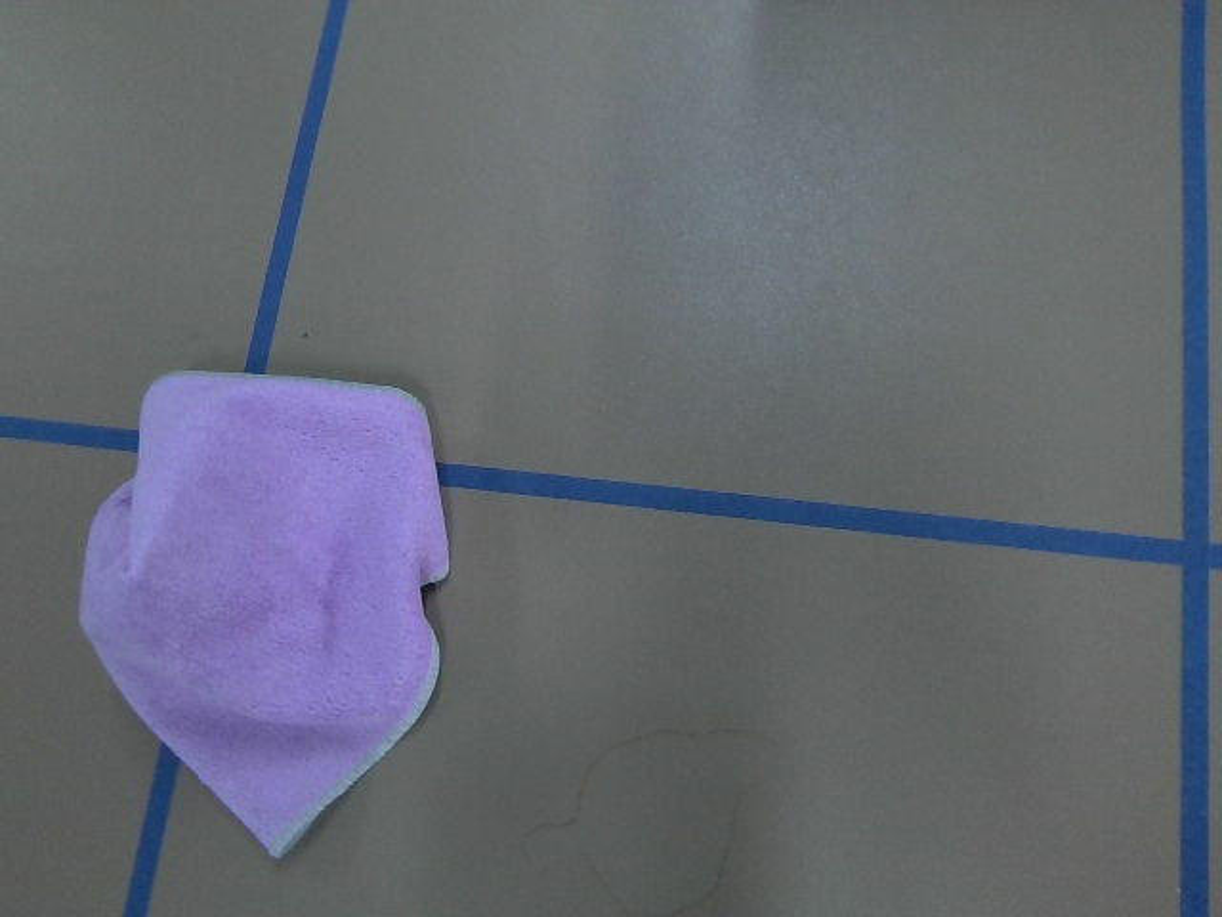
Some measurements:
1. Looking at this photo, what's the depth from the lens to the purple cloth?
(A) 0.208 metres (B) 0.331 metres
(B) 0.331 metres
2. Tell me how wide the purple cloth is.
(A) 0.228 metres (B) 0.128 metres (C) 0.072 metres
(B) 0.128 metres
